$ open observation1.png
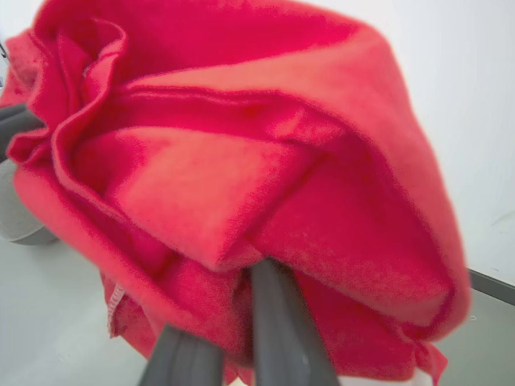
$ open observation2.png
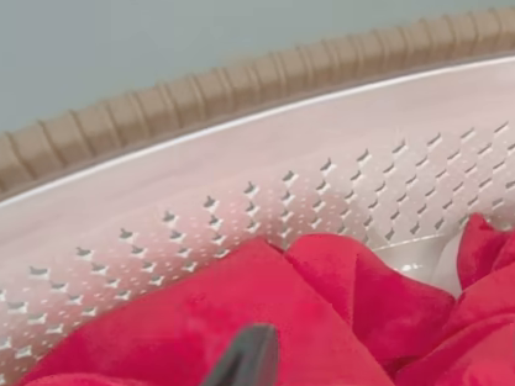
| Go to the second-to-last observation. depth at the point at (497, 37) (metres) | 0.334 |
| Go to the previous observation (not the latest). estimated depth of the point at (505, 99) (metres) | 0.361 |
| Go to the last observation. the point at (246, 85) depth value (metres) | 0.138 |
